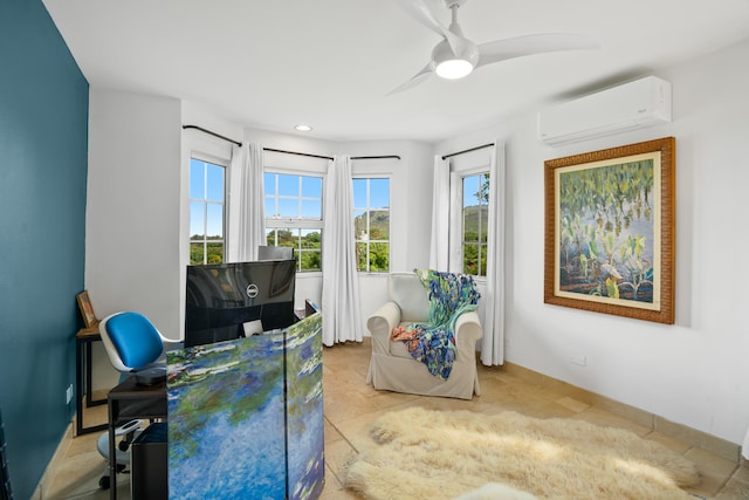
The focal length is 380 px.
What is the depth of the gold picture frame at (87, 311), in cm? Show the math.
Opposite edges: (80, 291), (93, 328)
Actual size ≈ 28.2 cm
Size in pixels = √((93 - 80)² + (328 - 291)²) = 39 px
Depth = focal length × actual size / size in pixels = 380 × 28.2 / 39 = 274.8 cm
